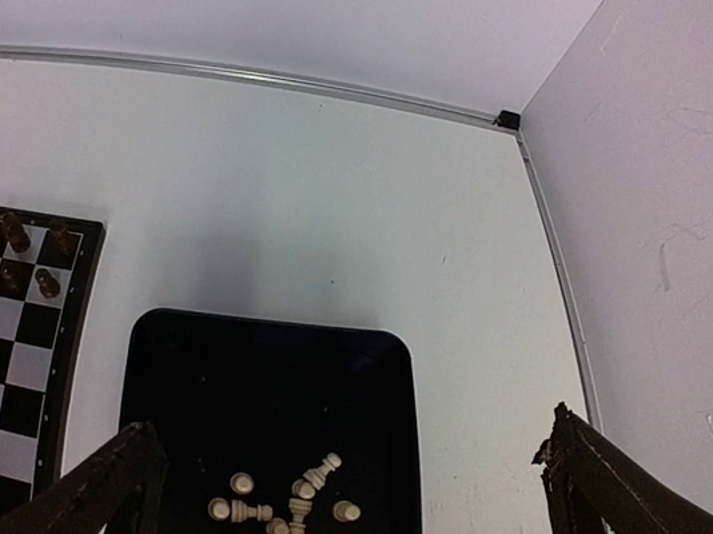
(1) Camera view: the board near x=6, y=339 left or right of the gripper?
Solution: left
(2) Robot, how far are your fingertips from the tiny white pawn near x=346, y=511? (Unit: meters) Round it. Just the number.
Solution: 0.22
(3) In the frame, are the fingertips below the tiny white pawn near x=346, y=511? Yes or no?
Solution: No
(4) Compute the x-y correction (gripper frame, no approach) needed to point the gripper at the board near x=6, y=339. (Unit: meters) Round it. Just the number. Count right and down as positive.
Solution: [-0.25, 0.10]
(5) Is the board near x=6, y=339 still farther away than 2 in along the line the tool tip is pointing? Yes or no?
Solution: Yes
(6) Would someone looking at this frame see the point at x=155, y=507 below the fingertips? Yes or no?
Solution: Yes
